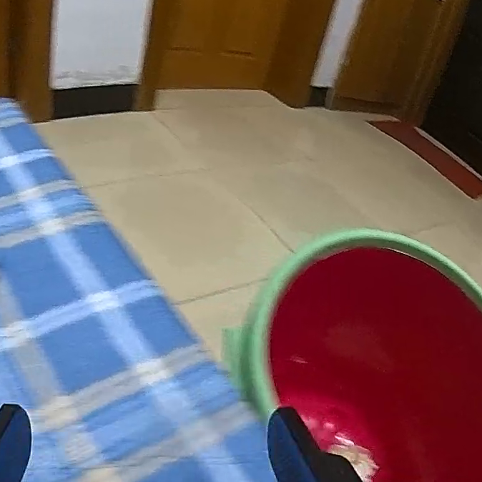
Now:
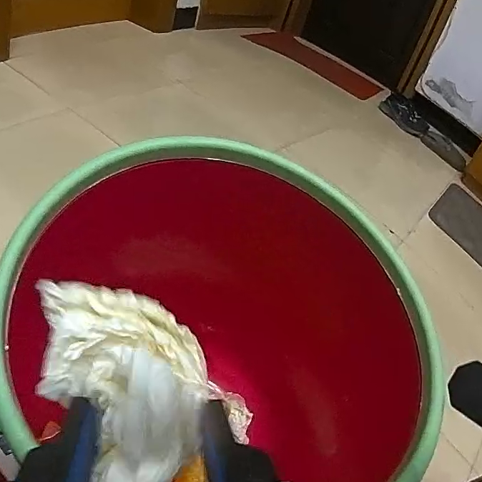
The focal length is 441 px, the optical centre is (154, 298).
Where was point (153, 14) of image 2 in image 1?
[289, 88]
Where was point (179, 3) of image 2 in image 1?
[314, 81]
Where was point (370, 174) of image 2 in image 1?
[473, 273]
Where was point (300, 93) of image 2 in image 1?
[417, 185]
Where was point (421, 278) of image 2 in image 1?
out of view
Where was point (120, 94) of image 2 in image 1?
[256, 163]
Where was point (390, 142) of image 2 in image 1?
out of view
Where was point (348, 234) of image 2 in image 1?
out of view
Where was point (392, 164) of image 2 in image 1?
out of view
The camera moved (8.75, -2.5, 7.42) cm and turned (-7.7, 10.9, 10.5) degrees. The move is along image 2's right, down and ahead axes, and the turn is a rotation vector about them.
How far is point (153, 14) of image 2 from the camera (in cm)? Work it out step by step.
In image 1: (289, 88)
Lens distortion: too large to triangulate
Estimated depth ≈ 184.5 cm
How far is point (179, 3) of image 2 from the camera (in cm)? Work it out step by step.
In image 1: (314, 81)
Lens distortion: too large to triangulate
Estimated depth ≈ 182.9 cm
